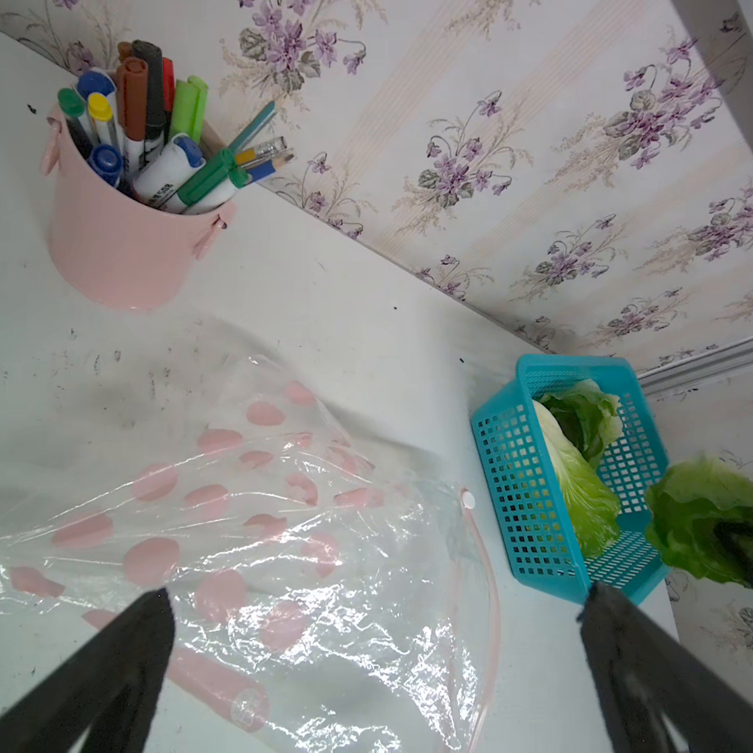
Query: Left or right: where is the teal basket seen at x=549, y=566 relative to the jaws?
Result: right
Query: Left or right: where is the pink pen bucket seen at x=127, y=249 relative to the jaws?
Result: left
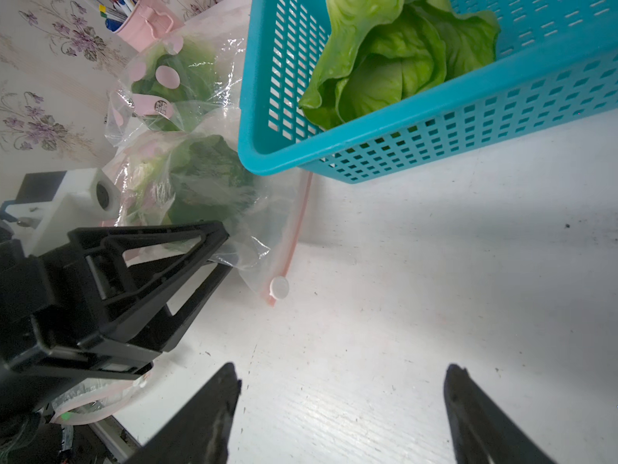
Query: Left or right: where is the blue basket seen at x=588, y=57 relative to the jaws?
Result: right
